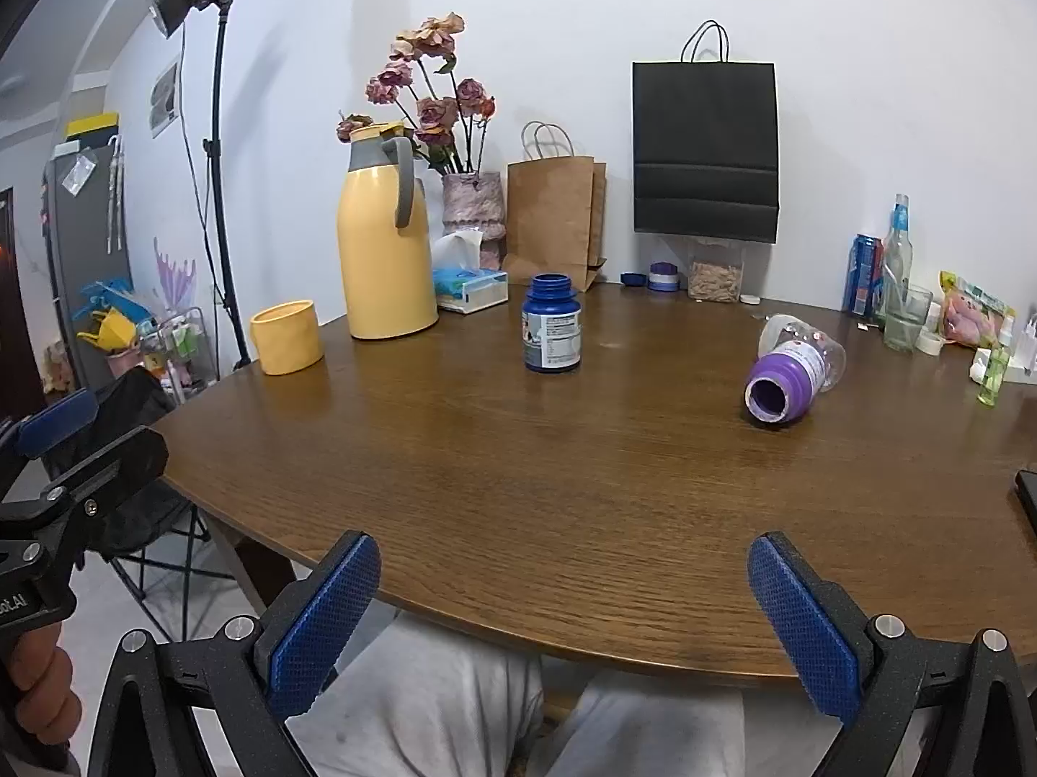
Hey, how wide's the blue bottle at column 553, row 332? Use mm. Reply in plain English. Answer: Edge to edge, the blue bottle at column 553, row 332 spans 61 millimeters.
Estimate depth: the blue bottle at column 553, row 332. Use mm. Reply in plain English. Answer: The depth of the blue bottle at column 553, row 332 is 459 millimeters.
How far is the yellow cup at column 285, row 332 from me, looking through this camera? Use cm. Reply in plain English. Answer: The estimated depth of the yellow cup at column 285, row 332 from the camera is 48.1 centimeters.
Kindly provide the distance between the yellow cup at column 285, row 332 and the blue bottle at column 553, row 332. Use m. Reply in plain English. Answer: The segment joining the yellow cup at column 285, row 332 and the blue bottle at column 553, row 332 has a length of 0.348 meters.
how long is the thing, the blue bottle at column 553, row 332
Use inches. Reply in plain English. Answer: Along its longest axis, the blue bottle at column 553, row 332 measures 4.2 inches.
